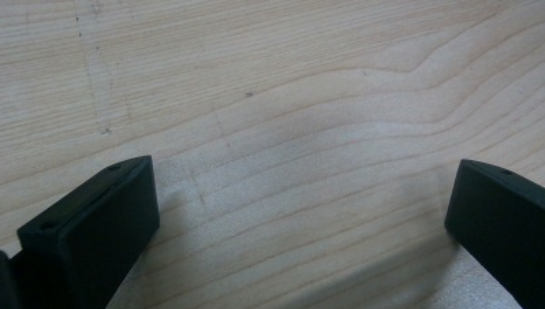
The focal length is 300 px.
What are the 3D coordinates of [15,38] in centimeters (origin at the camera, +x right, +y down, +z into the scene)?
(-11.4, -5.1, 13.2)

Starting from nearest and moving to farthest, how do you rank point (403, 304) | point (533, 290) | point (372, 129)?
1. point (533, 290)
2. point (403, 304)
3. point (372, 129)

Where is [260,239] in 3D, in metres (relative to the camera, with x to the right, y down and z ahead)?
(-0.004, 0.027, 0.095)

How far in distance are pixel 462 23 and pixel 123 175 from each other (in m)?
0.154

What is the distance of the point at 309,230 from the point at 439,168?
0.171 ft

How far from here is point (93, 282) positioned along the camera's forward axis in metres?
0.061

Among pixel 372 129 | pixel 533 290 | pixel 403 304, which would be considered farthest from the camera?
pixel 372 129

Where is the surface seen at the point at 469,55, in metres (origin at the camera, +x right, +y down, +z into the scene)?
(0.085, -0.043, 0.128)

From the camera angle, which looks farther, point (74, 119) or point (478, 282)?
point (74, 119)

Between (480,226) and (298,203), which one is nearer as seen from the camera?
(480,226)

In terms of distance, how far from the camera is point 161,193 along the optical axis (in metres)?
0.101

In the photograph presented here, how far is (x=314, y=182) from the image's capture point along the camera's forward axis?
0.337ft

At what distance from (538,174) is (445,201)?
0.037 m

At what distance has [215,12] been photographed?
139 mm

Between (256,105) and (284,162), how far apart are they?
0.026 meters

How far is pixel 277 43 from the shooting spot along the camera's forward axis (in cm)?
13.0

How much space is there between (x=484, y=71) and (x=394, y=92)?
0.137 ft

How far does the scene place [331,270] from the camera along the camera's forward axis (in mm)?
90

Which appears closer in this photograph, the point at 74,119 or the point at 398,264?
the point at 398,264

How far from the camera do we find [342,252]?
0.093m

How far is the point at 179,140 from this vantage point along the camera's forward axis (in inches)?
4.33

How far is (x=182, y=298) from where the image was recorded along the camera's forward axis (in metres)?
0.087

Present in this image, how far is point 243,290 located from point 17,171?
0.091 m
